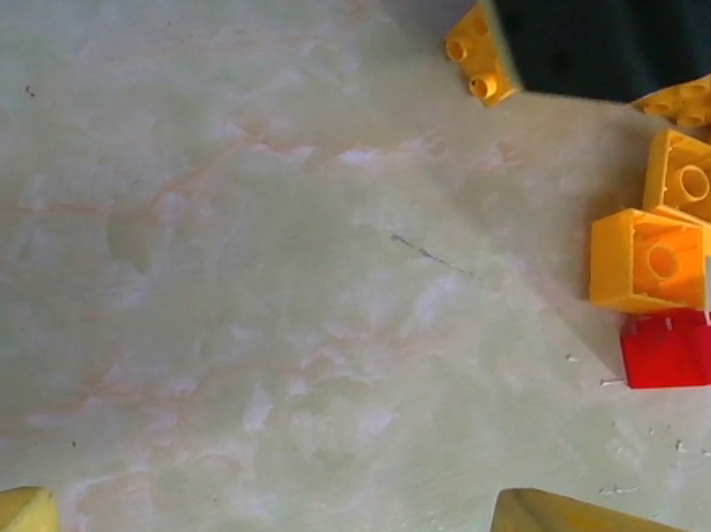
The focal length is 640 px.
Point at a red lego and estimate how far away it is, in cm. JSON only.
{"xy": [669, 350], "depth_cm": 21.5}
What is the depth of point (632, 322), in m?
0.236
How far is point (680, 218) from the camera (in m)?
0.222
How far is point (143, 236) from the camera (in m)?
0.198
